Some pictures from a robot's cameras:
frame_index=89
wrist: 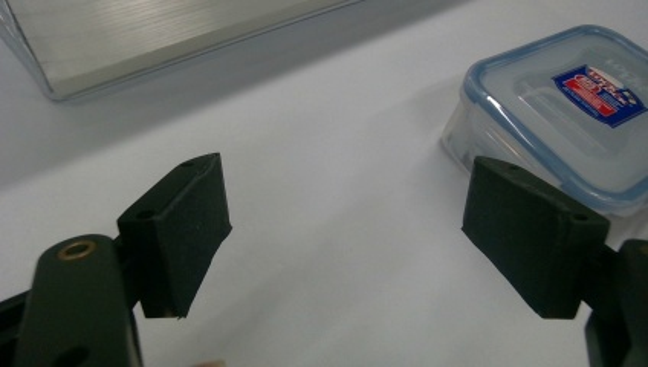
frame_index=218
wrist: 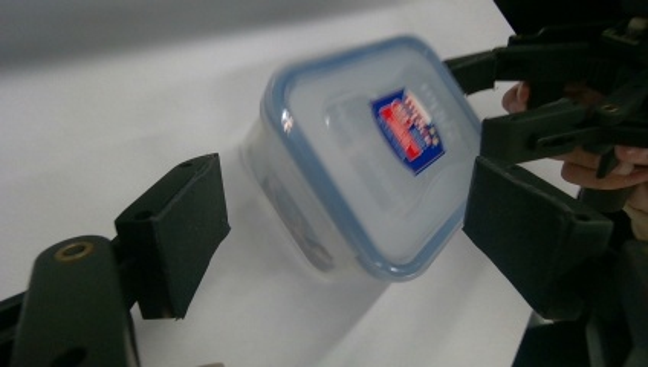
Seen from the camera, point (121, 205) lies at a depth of 12.2 centimeters.
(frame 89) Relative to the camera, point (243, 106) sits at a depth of 20.0 centimeters.
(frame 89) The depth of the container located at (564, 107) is 15.3 centimeters.
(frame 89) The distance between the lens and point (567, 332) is 14.9 centimeters.
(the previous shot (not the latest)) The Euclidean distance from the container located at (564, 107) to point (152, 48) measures 22.5 centimeters.
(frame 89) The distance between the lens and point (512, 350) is 14.2 centimeters.
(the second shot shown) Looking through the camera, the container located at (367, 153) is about 12.6 centimeters away.
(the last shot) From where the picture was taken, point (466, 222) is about 10.6 centimeters away.
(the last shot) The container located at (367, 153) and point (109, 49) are 11.9 centimeters apart.
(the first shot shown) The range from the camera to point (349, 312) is 14.3 centimeters.
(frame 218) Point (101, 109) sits 13.1 centimeters from the camera.
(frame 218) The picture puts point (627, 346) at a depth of 6.1 centimeters.
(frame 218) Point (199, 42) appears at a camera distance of 16.7 centimeters.
